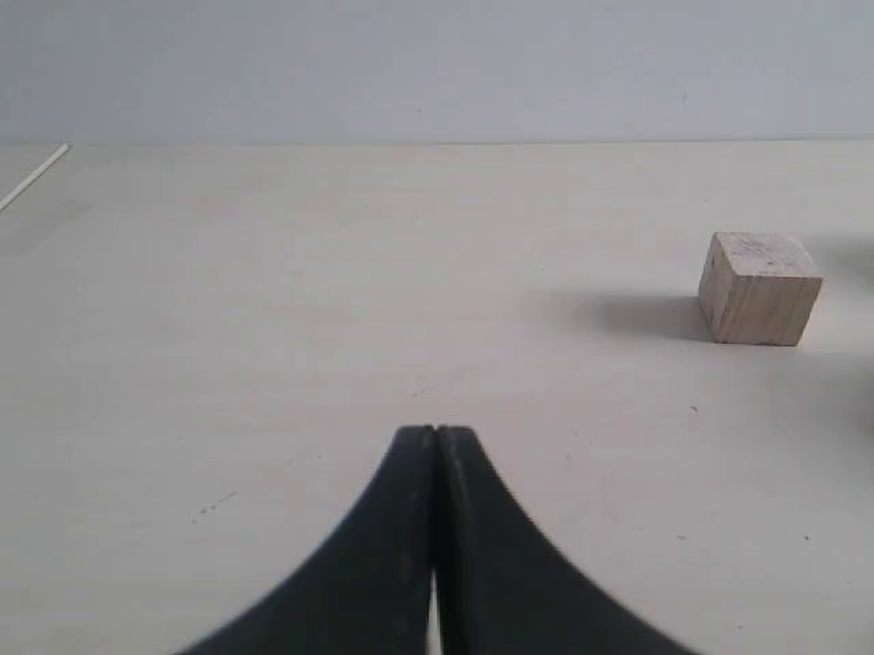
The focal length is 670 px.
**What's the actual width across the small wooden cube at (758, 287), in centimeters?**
Probably around 7.2 cm.

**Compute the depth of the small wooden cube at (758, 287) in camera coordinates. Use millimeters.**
386 mm.

